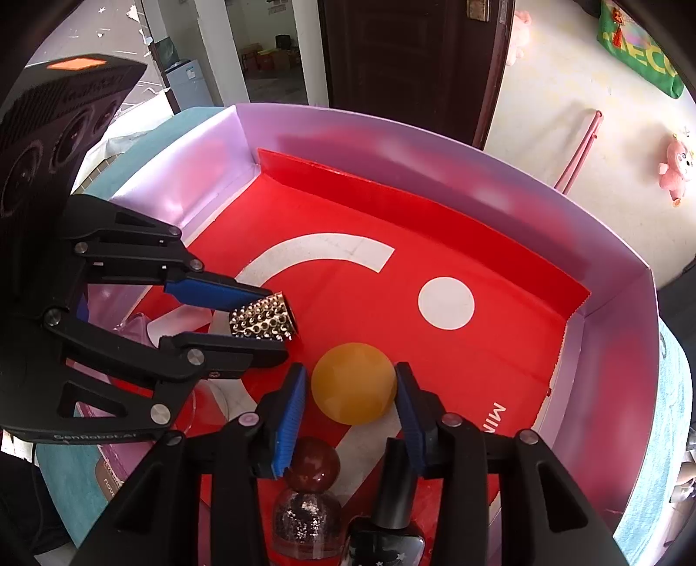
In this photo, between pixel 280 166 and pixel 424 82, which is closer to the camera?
pixel 280 166

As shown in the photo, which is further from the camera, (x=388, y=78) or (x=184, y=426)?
(x=388, y=78)

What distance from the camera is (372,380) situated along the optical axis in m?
0.11

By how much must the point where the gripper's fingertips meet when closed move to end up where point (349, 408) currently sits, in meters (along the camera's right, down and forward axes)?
(-0.001, 0.007, -0.026)

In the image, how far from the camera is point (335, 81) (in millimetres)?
894

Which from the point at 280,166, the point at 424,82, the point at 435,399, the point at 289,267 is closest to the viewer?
the point at 435,399

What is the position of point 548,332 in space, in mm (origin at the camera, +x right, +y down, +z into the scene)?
(115, 17, 121)

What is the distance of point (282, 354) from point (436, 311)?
0.270ft

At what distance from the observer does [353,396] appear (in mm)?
105

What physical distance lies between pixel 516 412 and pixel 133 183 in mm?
277

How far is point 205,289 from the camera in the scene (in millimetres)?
114

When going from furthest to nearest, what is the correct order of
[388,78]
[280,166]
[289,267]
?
[388,78]
[280,166]
[289,267]

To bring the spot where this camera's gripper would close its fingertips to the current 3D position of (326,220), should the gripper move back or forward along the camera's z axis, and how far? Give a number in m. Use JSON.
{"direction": "forward", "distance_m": 0.043}

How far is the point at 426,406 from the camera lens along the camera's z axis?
0.273ft

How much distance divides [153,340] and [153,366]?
0.07m

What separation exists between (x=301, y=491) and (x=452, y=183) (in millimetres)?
162

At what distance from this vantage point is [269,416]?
7.9 centimetres

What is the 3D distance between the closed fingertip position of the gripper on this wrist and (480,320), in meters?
0.07

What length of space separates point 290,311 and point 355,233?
0.229 ft

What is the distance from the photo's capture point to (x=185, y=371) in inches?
3.13

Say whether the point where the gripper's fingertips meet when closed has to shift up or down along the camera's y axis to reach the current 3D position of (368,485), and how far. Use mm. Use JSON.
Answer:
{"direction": "down", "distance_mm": 48}

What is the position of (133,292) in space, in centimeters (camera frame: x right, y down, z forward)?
(-17.2, -0.8, 16.2)

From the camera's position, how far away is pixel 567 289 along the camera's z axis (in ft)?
0.37

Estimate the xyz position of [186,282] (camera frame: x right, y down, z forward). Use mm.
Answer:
(-75, -9, 107)

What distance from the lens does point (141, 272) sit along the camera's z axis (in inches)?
3.84

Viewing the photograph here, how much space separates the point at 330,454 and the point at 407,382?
4.3 centimetres

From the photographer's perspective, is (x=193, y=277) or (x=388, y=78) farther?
(x=388, y=78)
